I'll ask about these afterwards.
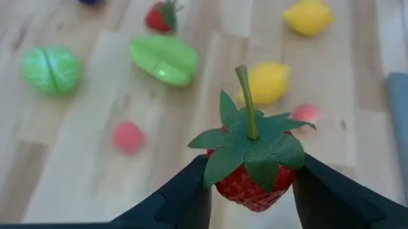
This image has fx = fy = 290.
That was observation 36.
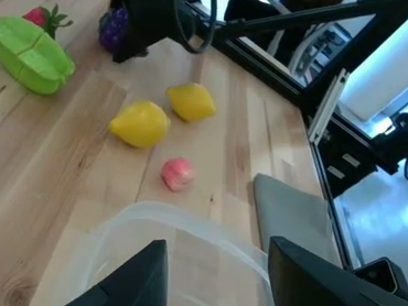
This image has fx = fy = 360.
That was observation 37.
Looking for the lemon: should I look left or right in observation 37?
Left.
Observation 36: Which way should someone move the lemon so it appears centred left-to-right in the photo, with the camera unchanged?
Left.
